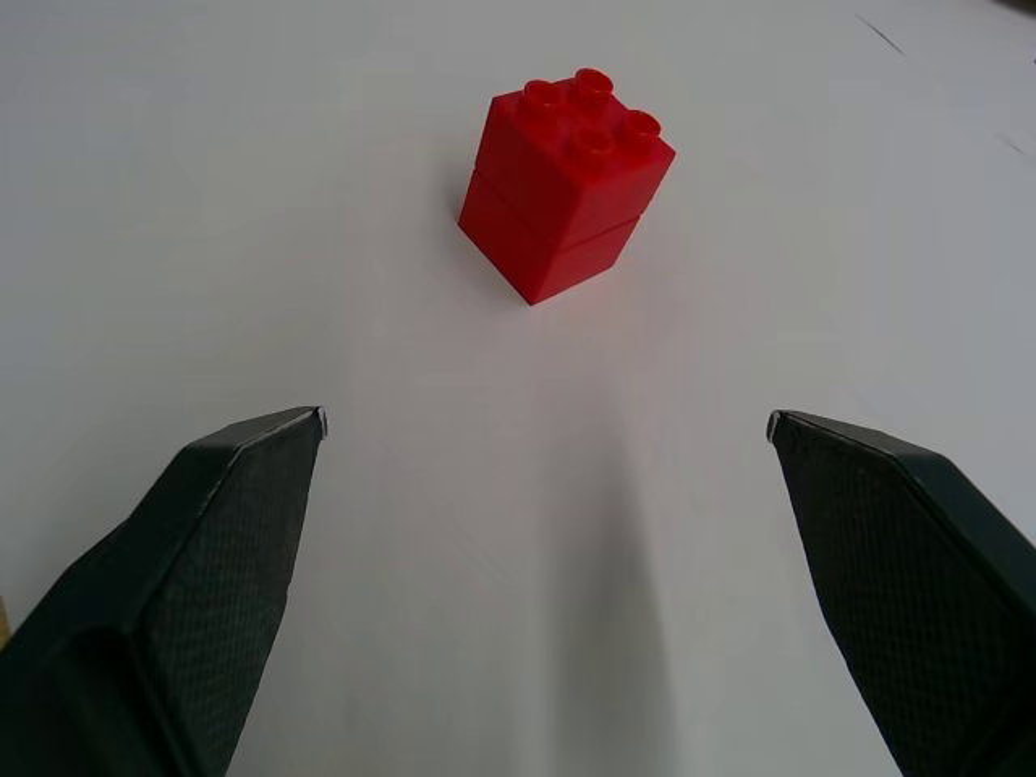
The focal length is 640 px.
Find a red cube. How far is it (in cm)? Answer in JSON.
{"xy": [567, 190], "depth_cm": 13.7}
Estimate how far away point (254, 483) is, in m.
0.074
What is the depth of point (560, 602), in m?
0.120
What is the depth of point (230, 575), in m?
0.068
